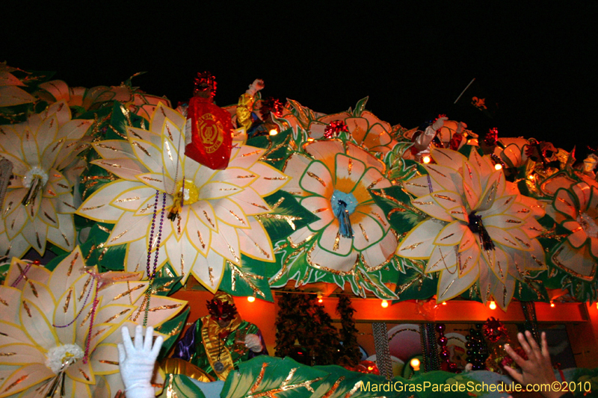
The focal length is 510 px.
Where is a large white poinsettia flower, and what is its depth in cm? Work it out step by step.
Pixel: (199, 196)
Endpoints: (93, 161), (271, 243)
Apparent size = √((271 − 93)² + (243 − 161)²) = 196 px
Physical size ≈ 115.8 cm
Distance = focal length × physical size / apparent size = 510 × 115.8 / 196 = 301.3 cm
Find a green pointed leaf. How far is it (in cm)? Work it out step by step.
Pixel: (285, 216)
Endpoints: (258, 219), (310, 211)
Apparent size = √((310 − 258)² + (219 − 211)²) = 53 px
Physical size ≈ 32.7 cm
Distance = focal length × physical size / apparent size = 510 × 32.7 / 53 = 314.7 cm
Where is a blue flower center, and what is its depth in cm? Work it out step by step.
Pixel: (344, 211)
Endpoints: (341, 191), (347, 237)
Apparent size = √((347 − 341)² + (237 − 191)²) = 46 px
Physical size ≈ 29.6 cm
Distance = focal length × physical size / apparent size = 510 × 29.6 / 46 = 328.2 cm
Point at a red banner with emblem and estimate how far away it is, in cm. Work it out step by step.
Pixel: (208, 134)
Endpoints: (201, 97), (215, 169)
Apparent size = √((215 − 201)² + (169 − 97)²) = 73 px
Physical size ≈ 41.2 cm
Distance = focal length × physical size / apparent size = 510 × 41.2 / 73 = 287.8 cm
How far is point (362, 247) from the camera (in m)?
3.31
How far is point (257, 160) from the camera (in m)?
3.13
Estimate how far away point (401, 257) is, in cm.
350.1
